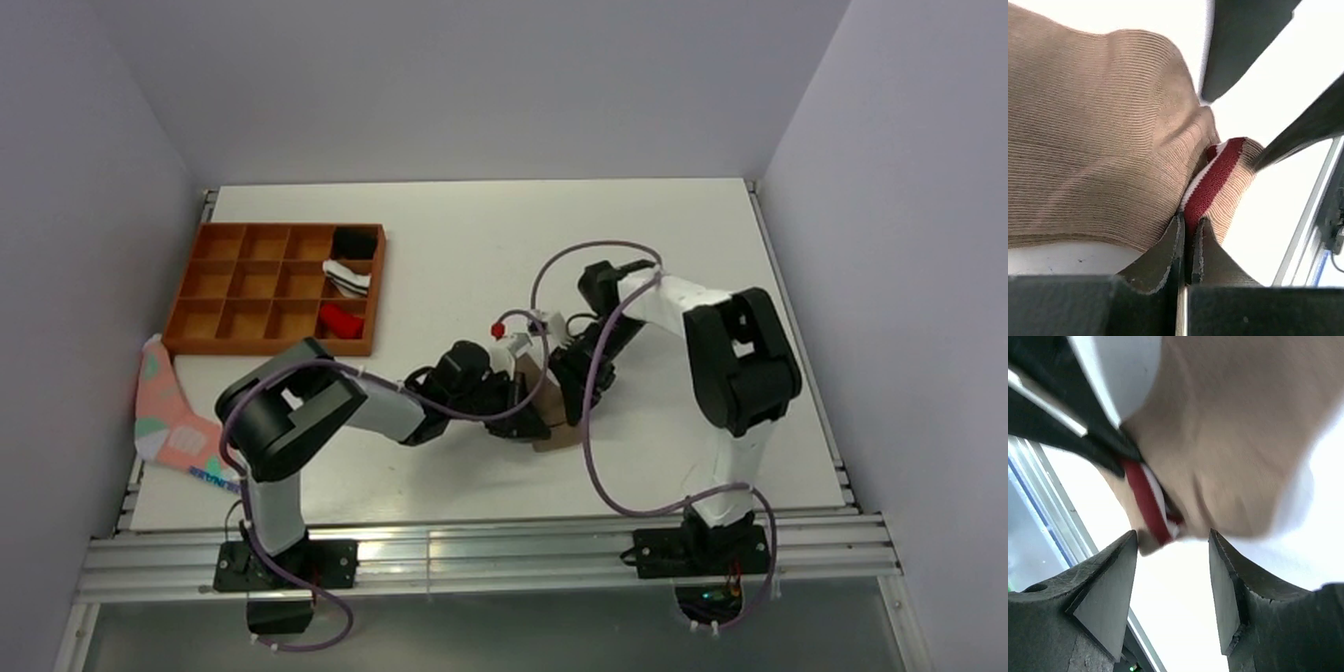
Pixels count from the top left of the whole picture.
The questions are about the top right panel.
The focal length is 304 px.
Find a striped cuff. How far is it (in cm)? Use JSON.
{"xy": [1212, 181], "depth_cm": 14.5}
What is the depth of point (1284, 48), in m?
0.240
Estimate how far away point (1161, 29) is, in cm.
14.7
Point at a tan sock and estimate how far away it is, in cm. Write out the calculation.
Location: (1060, 131)
Edge pixels: (1089, 34), (1089, 240)
Apparent size = 240 - 34 = 206 px
Physical size ≈ 8.3 cm
Distance from the camera = focal length * physical size / apparent size = 304 * 8.3 / 206 = 12.2 cm
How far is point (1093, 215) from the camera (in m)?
0.123
